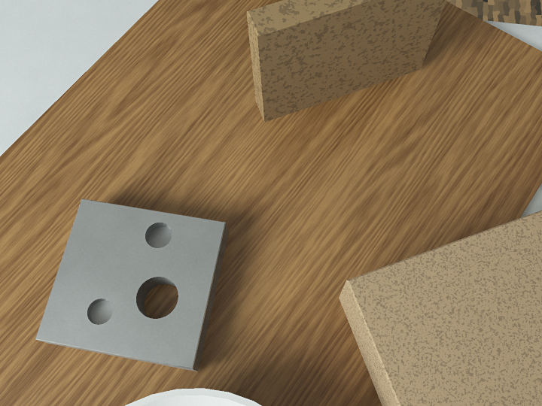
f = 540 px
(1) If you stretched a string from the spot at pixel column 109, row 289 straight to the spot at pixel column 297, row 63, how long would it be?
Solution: 15.7 cm.
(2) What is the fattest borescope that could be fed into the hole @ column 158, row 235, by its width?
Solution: 1.5 cm.
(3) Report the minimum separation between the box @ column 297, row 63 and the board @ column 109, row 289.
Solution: 7.4 cm.
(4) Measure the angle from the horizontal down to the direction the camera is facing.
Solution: 69 degrees.
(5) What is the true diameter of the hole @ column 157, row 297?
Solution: 2.2 cm.
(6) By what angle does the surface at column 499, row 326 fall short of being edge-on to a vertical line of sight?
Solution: 90 degrees.
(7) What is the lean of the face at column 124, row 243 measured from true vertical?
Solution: 90 degrees.
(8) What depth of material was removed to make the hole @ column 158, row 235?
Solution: 0.8 cm.
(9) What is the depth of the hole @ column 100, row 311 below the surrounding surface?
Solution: 0.5 cm.
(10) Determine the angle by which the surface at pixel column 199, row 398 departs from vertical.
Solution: 28 degrees.
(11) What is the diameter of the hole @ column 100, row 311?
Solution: 1.4 cm.
